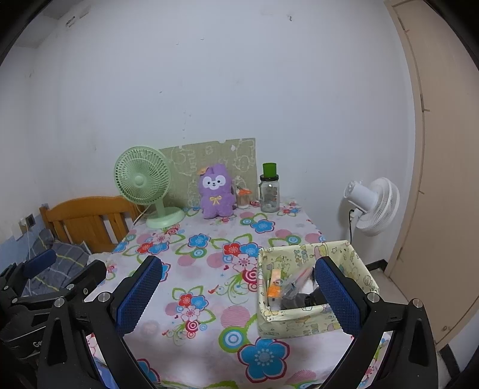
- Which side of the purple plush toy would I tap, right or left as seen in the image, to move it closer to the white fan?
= left
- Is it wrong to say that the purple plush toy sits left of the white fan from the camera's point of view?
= no
